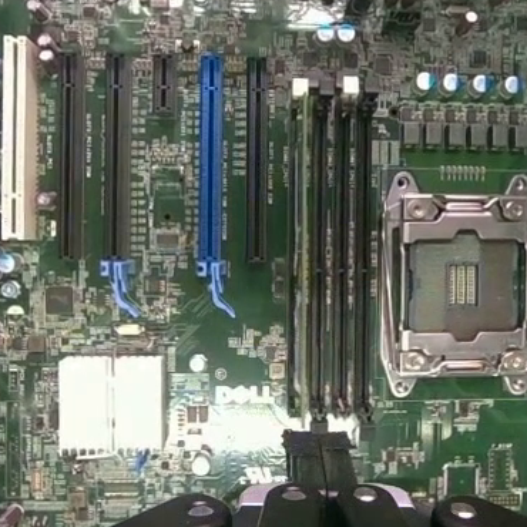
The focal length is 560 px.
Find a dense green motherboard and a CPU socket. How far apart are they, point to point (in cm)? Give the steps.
Dense green motherboard: at (465, 435), depth ≈ 26.4 cm
CPU socket: at (465, 305), depth ≈ 26.1 cm
Gap across the image ≈ 6.2 cm
Depth gap = 26.4 − 26.1 = 0.3 cm
Straight-line distance = √(gap across the image² + depth gap²) = √(6.2² + 0.3²) = 6.2 cm
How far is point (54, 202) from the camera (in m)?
0.248
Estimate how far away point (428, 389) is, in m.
0.262
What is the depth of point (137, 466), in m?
0.254
